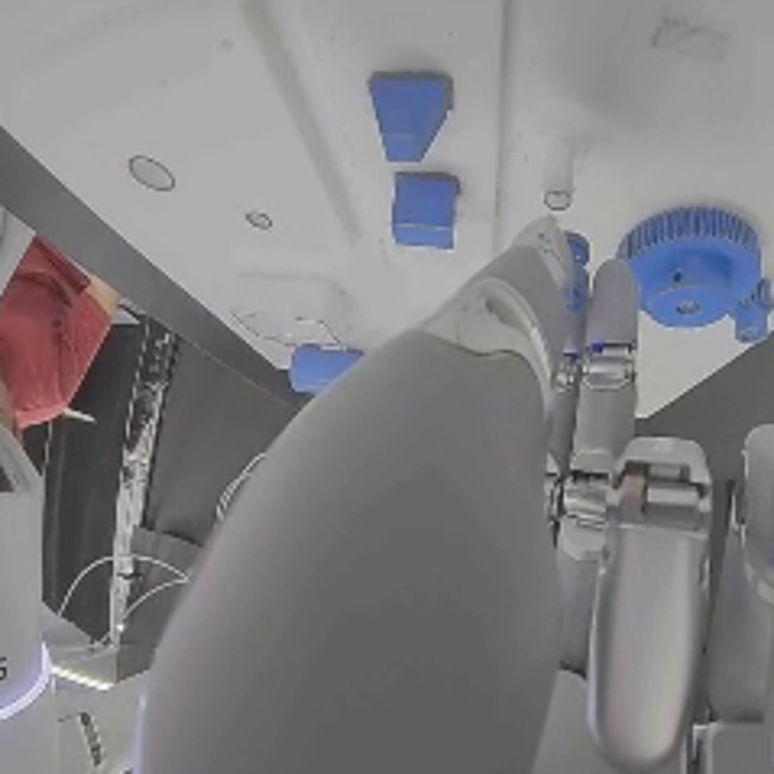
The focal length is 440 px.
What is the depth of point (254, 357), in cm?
47.2
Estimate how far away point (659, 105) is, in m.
0.111
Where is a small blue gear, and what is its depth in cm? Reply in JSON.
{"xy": [688, 267], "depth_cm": 15.0}
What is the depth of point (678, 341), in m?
0.238
